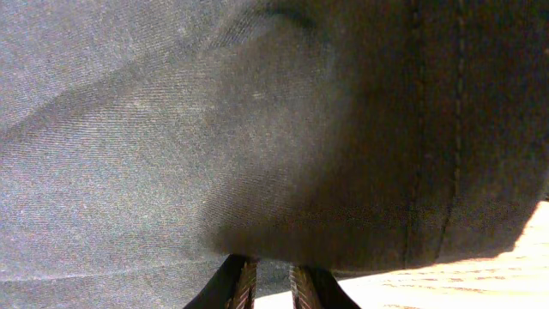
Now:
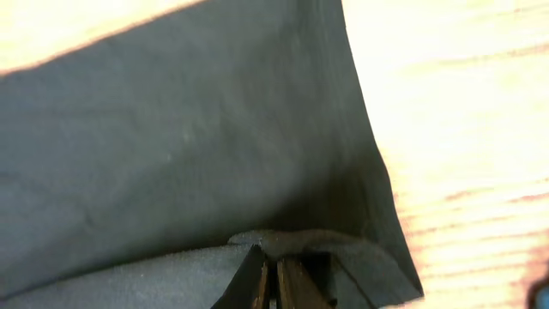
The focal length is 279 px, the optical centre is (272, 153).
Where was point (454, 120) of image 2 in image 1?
out of view
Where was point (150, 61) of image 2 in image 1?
out of view
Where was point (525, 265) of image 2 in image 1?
out of view
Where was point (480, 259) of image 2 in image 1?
out of view
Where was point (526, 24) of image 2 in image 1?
out of view
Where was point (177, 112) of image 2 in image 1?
out of view
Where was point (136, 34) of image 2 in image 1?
out of view
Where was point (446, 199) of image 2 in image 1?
out of view
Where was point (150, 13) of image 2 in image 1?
out of view
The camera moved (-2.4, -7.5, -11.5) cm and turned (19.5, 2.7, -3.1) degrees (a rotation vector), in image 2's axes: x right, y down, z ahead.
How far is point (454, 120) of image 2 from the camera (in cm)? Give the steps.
Same point in image 1: out of view, so can't triangulate
Depth: about 18.6 cm
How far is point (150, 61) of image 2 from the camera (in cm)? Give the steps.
Same point in image 1: out of view, so can't triangulate
Depth: about 23.3 cm
